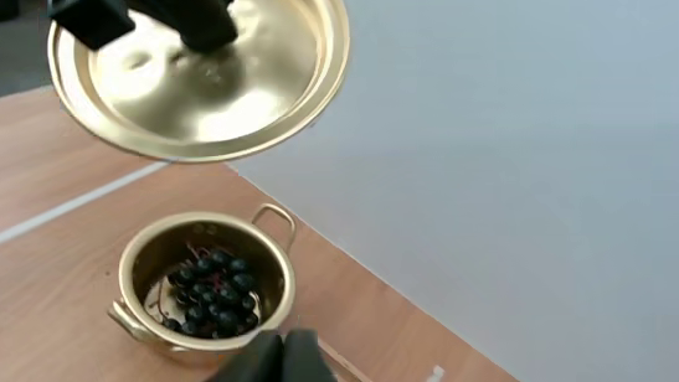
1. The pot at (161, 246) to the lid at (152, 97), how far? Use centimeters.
Around 23.6 centimeters
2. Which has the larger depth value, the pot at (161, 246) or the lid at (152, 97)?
The pot
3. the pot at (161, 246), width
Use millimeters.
Around 158 millimeters
